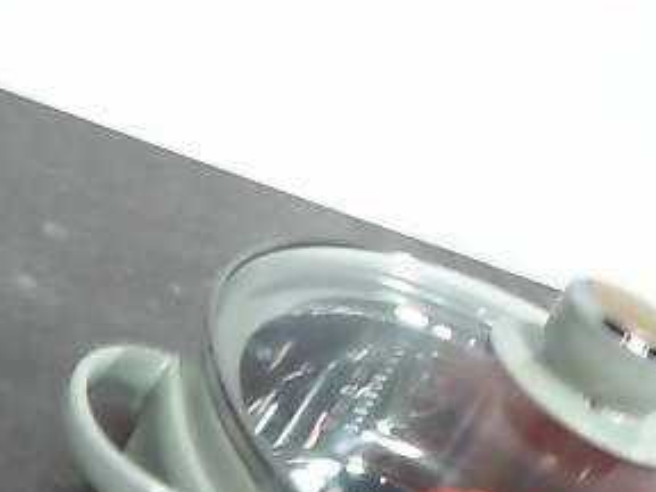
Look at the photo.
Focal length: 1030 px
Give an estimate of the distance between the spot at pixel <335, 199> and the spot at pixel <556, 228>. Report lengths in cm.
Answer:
My estimate is 21.9 cm.
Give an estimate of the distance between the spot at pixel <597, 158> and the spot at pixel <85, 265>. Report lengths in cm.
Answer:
My estimate is 52.4 cm.
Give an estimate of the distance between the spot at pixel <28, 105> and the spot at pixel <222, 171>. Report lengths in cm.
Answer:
My estimate is 15.6 cm.
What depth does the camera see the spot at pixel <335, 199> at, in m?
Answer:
It's about 0.895 m away.
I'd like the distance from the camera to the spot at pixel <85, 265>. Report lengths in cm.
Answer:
That's 59.2 cm.
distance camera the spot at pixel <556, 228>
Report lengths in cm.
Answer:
Looks like 97.0 cm.
